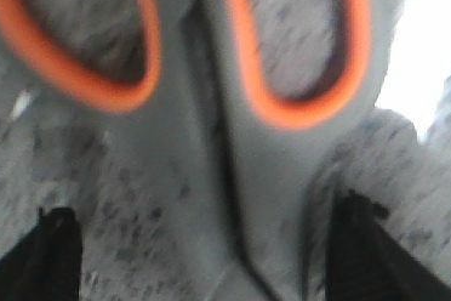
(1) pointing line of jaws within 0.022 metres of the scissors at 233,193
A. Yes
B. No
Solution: A.
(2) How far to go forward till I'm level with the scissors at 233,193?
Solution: 7 millimetres.
